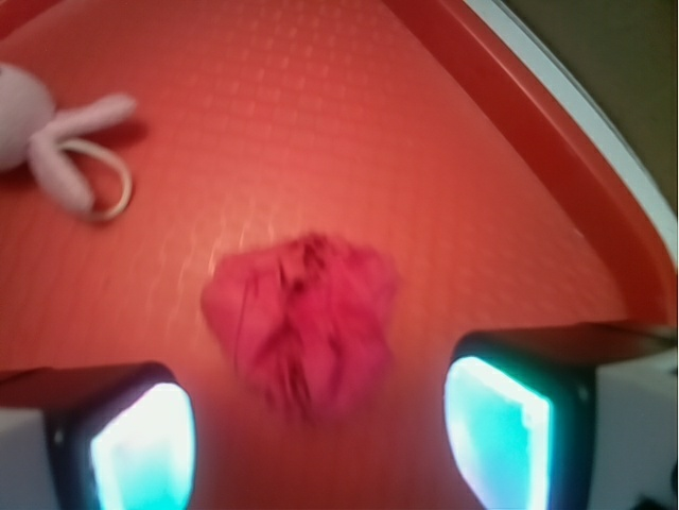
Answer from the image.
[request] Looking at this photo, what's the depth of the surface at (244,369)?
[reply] 83 mm
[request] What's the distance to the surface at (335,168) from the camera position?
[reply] 130 mm
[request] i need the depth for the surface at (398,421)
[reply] 112 mm
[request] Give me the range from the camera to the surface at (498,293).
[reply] 125 mm
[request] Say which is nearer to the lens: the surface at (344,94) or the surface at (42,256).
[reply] the surface at (42,256)
